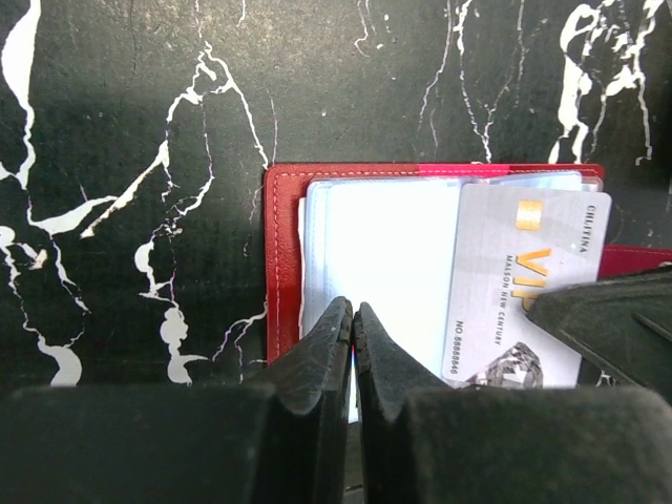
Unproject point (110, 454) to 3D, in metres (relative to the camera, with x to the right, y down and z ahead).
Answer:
(-0.015, 0.014, 0.031)

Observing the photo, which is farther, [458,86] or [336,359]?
[458,86]

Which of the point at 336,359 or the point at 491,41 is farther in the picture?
the point at 491,41

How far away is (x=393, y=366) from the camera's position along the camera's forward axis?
8.9cm

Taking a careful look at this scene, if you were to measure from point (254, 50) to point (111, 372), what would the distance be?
0.11 m

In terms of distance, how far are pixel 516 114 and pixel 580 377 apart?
14.9cm

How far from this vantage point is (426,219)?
0.17 metres

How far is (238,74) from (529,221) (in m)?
0.12

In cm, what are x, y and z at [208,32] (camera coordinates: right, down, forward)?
(-3.6, -6.3, 13.2)

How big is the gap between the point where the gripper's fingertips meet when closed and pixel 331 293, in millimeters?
19

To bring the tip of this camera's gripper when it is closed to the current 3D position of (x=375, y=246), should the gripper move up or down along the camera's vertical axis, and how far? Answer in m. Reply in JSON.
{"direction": "up", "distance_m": 0.021}

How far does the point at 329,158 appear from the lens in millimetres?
156

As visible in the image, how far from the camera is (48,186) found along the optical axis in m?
0.13

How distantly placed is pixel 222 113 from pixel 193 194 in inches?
1.03

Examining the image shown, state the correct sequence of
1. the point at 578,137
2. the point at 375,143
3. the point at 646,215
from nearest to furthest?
the point at 375,143 → the point at 578,137 → the point at 646,215

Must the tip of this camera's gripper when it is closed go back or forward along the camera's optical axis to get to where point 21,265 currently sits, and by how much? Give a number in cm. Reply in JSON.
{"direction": "back", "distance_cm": 1.8}

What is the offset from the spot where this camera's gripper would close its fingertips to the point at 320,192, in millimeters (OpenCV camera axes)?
(-10, -39, 4)

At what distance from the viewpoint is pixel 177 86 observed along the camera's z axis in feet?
0.44

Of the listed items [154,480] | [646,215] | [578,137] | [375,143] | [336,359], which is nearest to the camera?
[154,480]

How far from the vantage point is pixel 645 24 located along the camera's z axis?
0.635 feet

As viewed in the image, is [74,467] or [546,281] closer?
[74,467]

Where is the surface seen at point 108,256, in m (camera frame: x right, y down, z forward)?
(-0.068, 0.001, 0.139)

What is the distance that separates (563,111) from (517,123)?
2.6cm

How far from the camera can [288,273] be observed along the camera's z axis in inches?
6.38

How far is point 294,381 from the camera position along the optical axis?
0.269ft

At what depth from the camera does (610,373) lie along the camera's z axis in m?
0.16

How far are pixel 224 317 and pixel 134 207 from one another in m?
0.05
